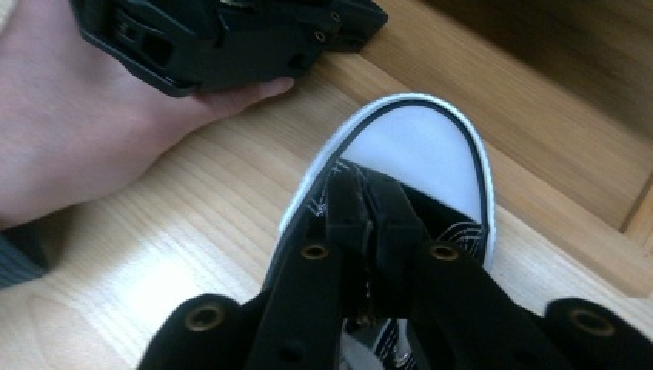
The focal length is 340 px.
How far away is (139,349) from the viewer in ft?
0.510

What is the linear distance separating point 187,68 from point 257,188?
81mm

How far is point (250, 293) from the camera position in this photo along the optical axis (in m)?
0.163

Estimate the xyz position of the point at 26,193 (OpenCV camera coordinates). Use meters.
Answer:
(-0.116, 0.003, 0.129)

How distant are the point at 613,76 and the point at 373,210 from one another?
197mm

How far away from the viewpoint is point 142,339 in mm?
157

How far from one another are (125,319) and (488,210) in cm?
17.1

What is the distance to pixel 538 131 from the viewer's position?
183mm

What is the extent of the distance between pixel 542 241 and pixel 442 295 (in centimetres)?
14.3

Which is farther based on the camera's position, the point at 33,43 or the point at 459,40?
the point at 459,40

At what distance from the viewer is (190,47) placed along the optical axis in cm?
10.1

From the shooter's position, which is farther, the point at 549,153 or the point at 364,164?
the point at 549,153

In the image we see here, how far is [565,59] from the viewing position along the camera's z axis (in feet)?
0.642

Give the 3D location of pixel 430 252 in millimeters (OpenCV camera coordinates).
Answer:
(23, 15, 74)

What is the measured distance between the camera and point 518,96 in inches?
7.44

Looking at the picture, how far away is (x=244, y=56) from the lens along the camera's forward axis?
0.117 metres

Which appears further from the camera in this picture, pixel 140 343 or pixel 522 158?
pixel 522 158

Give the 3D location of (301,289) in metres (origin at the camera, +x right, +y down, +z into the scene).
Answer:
(-0.005, 0.019, 0.062)

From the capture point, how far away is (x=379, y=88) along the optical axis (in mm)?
188

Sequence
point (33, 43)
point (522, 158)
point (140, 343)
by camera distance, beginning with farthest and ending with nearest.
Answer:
1. point (522, 158)
2. point (140, 343)
3. point (33, 43)

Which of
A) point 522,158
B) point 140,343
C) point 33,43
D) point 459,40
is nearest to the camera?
point 33,43

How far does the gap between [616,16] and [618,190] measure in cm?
11.3

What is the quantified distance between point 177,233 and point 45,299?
0.226ft
